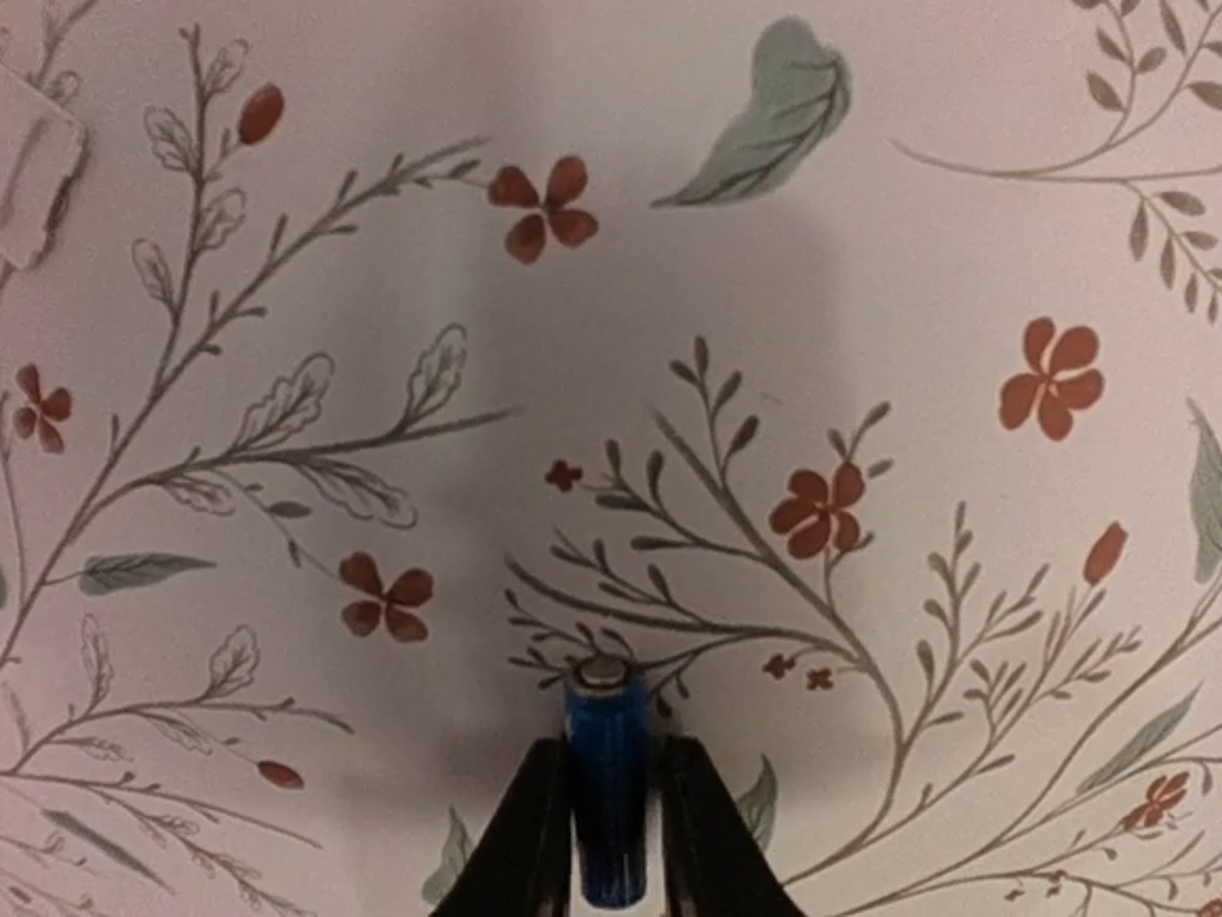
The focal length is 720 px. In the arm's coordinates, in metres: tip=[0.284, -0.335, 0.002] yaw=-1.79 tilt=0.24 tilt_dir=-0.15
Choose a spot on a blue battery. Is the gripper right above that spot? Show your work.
Blue battery: pixel (605, 812)
Where the gripper would land: (617, 772)
Offset right in the picture: about -0.002 m
Offset up in the picture: about -0.002 m
Picture right, in the arm's axes = (cos(yaw), sin(yaw)) = (cos(-1.79), sin(-1.79)) = (-0.217, -0.976)
Picture up, in the arm's axes = (-sin(yaw), cos(yaw)) = (0.976, -0.217)
Move = offset right * picture right + offset up * picture up = -0.002 * (-0.217, -0.976) + (-0.002) * (0.976, -0.217) = (-0.002, 0.002) m
Goal = tip + move = (0.284, -0.335) + (-0.002, 0.002) = (0.282, -0.333) m
Distance to move = sqrt((-0.002)^2 + 0.002^2) = 0.003 m
Lined up (within 0.02 m)? 0.003 < 0.02, so yes
